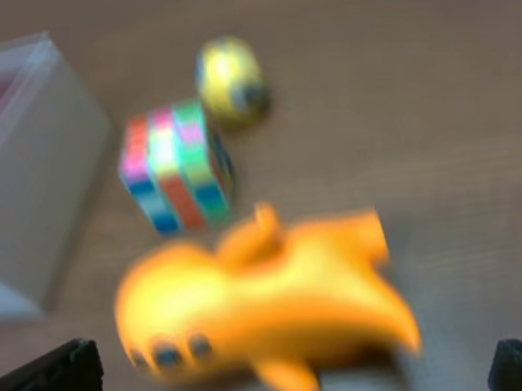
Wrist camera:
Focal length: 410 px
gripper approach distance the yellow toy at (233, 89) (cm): 26
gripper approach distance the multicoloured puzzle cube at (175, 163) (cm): 17
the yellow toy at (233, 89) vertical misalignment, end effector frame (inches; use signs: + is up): 1
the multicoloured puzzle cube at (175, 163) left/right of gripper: left
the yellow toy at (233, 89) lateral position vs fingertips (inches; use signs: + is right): -2
